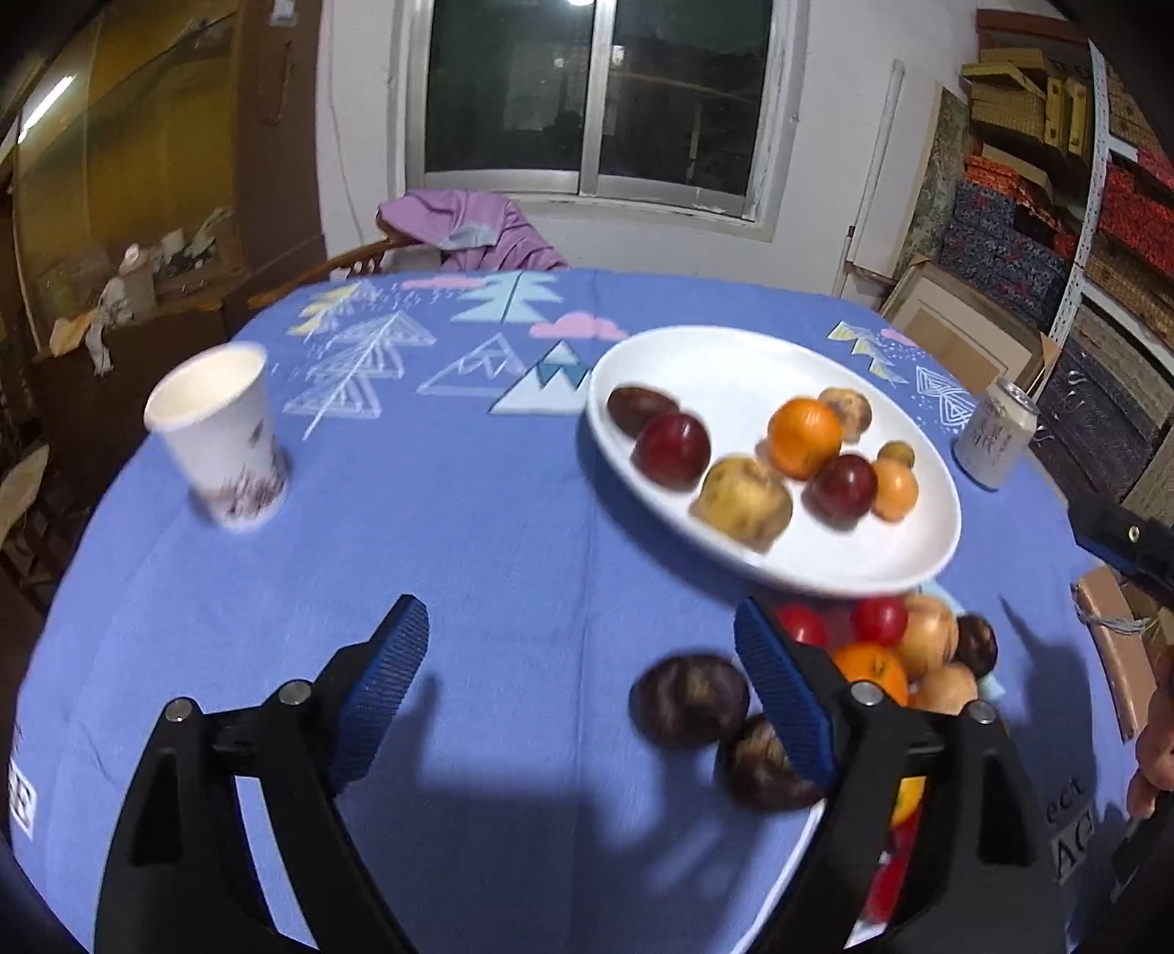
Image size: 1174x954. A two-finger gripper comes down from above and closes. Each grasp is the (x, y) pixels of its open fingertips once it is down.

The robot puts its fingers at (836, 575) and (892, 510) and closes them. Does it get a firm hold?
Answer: No

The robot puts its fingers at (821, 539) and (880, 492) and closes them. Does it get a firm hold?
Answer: No

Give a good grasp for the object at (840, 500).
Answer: [[751, 435], [879, 504]]

